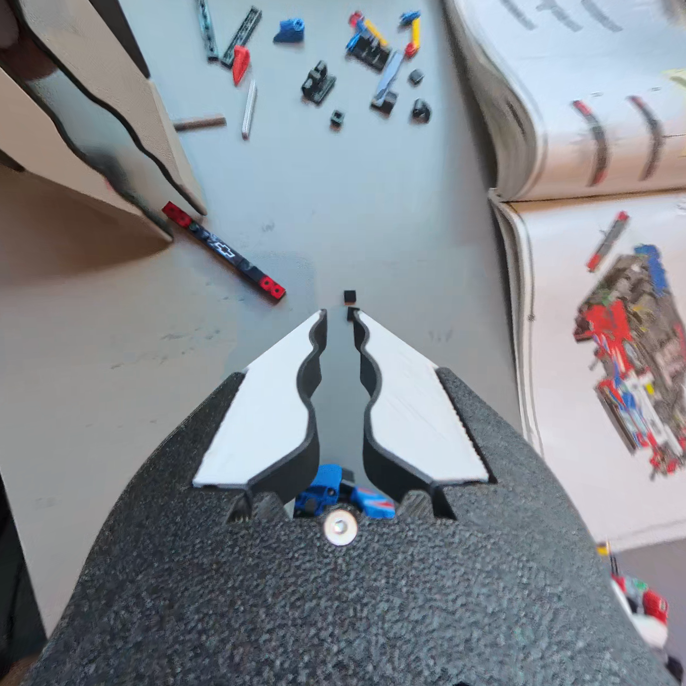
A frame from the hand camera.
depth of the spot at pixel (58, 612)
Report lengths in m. 0.160
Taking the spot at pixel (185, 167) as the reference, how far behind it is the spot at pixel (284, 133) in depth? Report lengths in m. 0.036
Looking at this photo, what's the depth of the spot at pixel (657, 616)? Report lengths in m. 0.179
